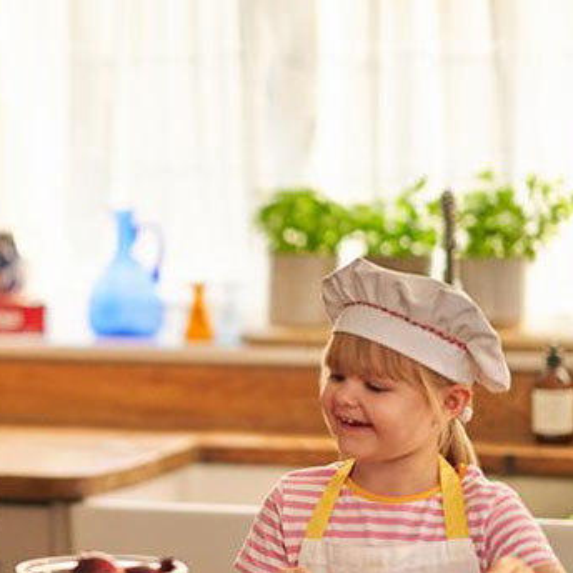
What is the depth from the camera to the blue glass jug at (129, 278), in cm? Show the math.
Edge pixels: (126, 208), (126, 339)
True size across the view ≈ 28.4 cm
Size in the image = 339 - 208 = 131 px
Focal length ≈ 2010 px
Distance = focal length × true size / size in the image = 2010 × 28.4 / 131 = 435.8 cm
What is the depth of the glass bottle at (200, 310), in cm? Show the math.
Edge pixels: (198, 281), (198, 344)
True size across the view ≈ 13.6 cm
Size in the image = 344 - 281 = 63 px
Distance = focal length × true size / size in the image = 2010 × 13.6 / 63 = 433.9 cm
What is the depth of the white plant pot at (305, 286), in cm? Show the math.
Edge pixels: (302, 253), (302, 329)
True size across the view ≈ 16.0 cm
Size in the image = 329 - 253 = 76 px
Distance = focal length × true size / size in the image = 2010 × 16.0 / 76 = 423.2 cm
